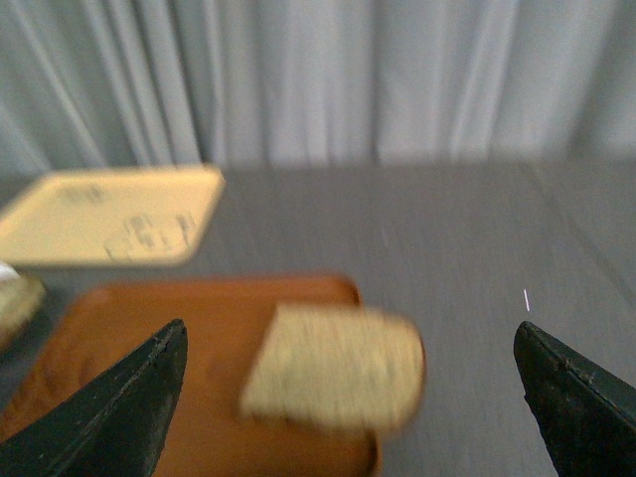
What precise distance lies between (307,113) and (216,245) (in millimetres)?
283

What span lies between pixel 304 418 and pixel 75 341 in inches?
9.17

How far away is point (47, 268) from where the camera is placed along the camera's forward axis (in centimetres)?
43.8

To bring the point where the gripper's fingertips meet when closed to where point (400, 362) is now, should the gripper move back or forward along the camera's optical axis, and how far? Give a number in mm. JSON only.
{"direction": "forward", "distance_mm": 192}

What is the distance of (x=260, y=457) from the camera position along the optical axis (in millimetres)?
277

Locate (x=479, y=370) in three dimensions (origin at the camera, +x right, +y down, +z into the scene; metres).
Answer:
(0.131, 0.103, 0.320)

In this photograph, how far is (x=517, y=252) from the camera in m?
0.409

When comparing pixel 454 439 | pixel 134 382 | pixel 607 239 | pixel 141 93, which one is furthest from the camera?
pixel 141 93

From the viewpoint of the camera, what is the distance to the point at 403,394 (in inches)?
10.92

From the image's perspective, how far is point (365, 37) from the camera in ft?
1.831

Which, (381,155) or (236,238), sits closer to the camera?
(236,238)

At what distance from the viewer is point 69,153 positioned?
663 millimetres

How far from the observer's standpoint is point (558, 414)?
0.082m

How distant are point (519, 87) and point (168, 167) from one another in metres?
0.540

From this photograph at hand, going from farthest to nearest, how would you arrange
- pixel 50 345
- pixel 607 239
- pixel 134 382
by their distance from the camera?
pixel 607 239 > pixel 50 345 > pixel 134 382

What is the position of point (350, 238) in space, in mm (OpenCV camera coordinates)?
(35, -6, 438)

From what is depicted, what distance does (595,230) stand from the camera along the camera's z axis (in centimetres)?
43.0

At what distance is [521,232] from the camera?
43.1 cm

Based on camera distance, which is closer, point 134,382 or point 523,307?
point 134,382

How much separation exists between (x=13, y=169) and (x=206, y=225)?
414 millimetres

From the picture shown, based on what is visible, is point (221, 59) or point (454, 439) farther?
point (221, 59)

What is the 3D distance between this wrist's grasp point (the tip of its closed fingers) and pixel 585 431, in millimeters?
52

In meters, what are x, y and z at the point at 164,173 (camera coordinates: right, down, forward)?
(-0.220, -0.100, 0.565)

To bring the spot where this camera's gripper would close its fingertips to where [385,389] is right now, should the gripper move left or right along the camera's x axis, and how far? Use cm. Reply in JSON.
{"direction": "right", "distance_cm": 4.0}

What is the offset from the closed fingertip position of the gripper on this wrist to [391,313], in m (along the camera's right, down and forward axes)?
(0.059, 0.042, 0.262)

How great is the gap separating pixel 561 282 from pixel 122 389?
16.18 inches

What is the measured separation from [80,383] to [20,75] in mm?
518
